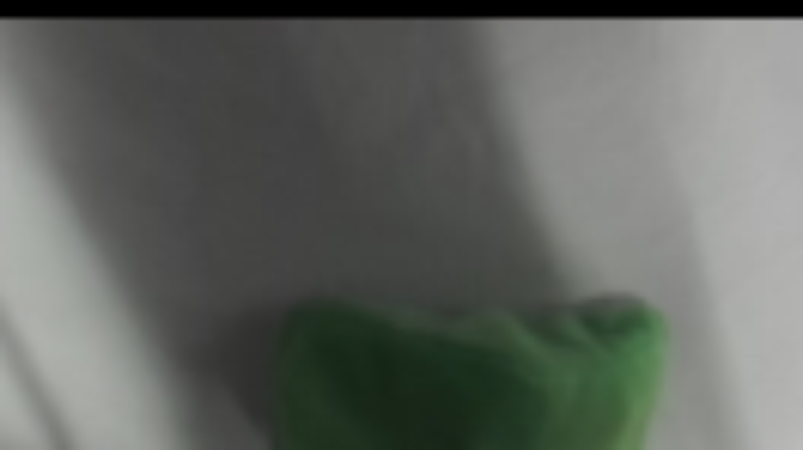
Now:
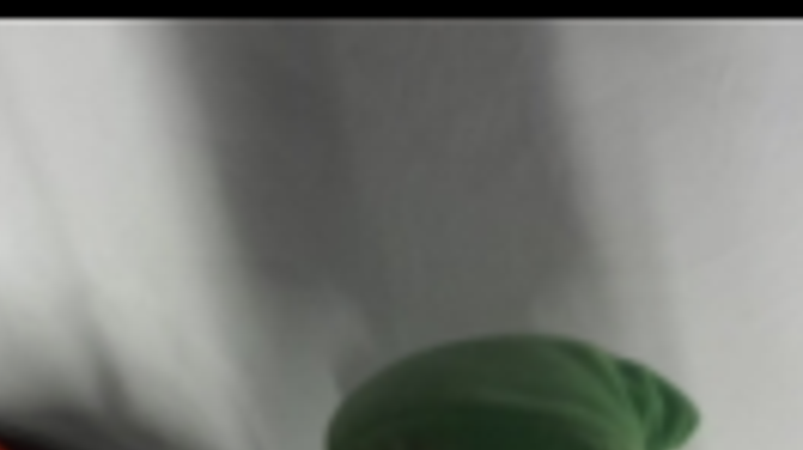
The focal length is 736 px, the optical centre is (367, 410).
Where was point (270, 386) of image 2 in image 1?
[176, 441]
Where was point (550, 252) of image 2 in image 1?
[484, 235]
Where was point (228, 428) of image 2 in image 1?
out of view
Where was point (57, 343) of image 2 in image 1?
out of view
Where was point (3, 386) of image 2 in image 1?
out of view
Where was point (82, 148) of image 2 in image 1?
out of view
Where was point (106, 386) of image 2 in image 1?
out of view
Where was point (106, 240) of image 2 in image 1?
out of view
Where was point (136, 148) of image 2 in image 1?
out of view
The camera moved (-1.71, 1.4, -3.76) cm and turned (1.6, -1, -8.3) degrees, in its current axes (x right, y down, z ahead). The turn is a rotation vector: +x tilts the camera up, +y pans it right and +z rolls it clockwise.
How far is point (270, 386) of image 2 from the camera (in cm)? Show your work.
In image 1: (176, 441)
Lens distortion: small
Corrected for the turn = (176, 441) rotated by (-1.6, 1, 8.3) degrees = (185, 434)
Shift in x = 185 − 270 = -85 px
Pixels from centre = 185 − 367 = -182 px
Depth = (focal length × move right − pixels from centre × move ahead) / shift = (736 × (-1.71) − (-182) × (-3.76)) / (-85) = (-1258.56 − 684.32) / (-85) = -1942.88 / (-85) = 22.9 cm
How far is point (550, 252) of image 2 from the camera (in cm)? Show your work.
In image 1: (484, 235)
Lens distortion: small
Corrected for the turn = (484, 235) rotated by (-1.6, 1, 8.3) degrees = (519, 276)
Shift in x = 519 − 550 = -31 px
Pixels from centre = 519 − 367 = 152 px
Depth = (focal length × move right − pixels from centre × move ahead) / shift = (736 × (-1.71) − 152 × (-3.76)) / (-31) = (-1258.56 − (-571.52)) / (-31) = -687.04 / (-31) = 22.2 cm
